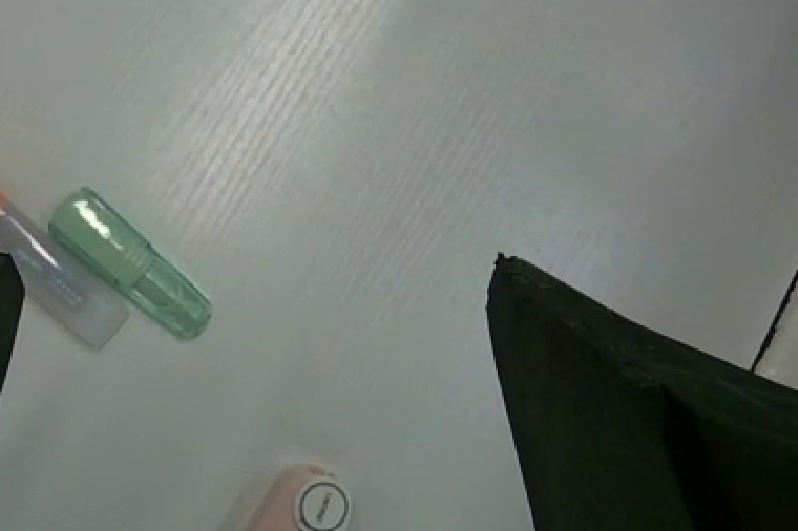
Which sideways direction should the gripper take to stay clear of the orange-tipped highlighter at (x=80, y=301)?
Answer:
right
Should the gripper move to the right or to the left in order to pull away from the green highlighter at (x=91, y=227)?
Answer:
right
